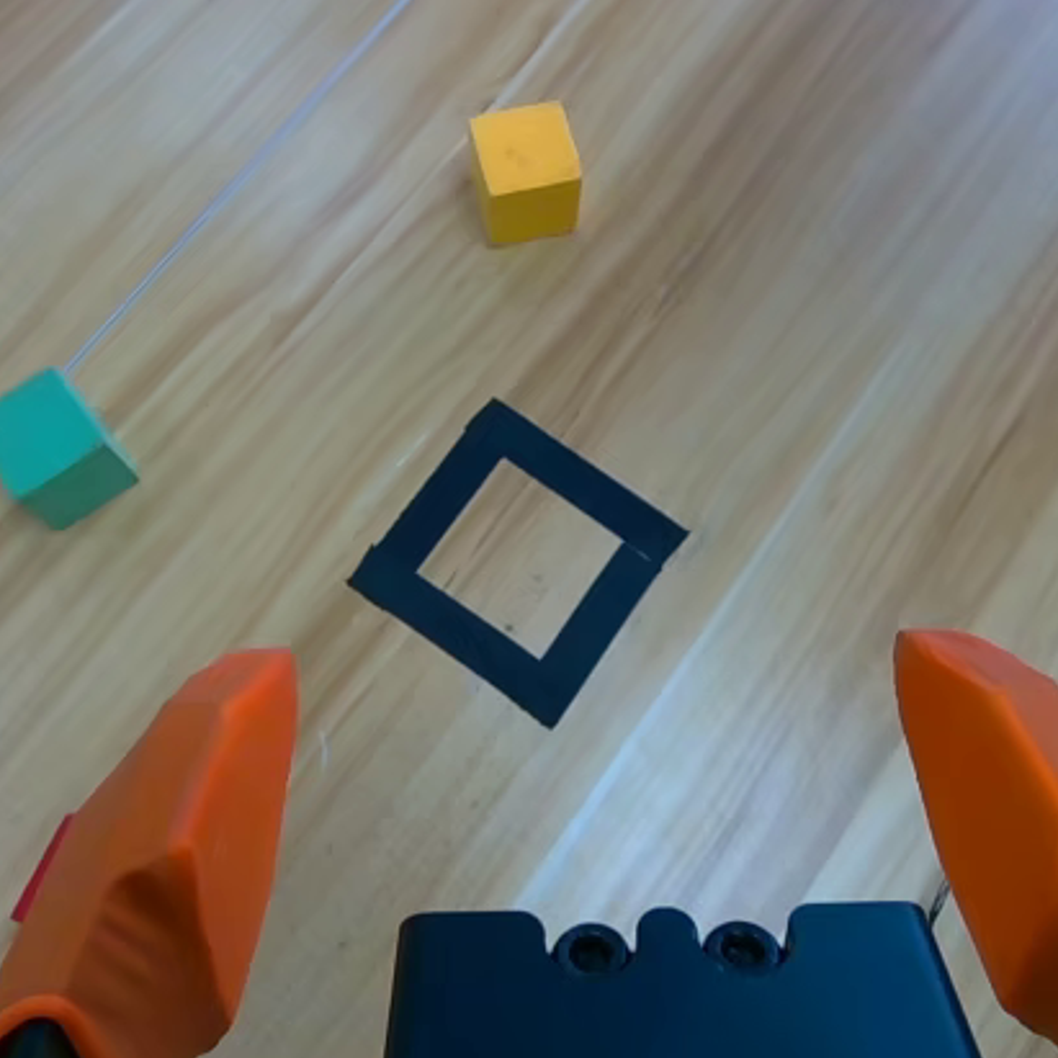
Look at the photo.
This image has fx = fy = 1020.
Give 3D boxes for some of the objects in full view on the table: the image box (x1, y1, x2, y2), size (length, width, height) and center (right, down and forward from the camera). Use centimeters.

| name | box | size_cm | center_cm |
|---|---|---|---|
| yellow cube | [471, 103, 582, 245] | [4.5, 4.2, 3.9] | [-0.3, -14.8, 45.1] |

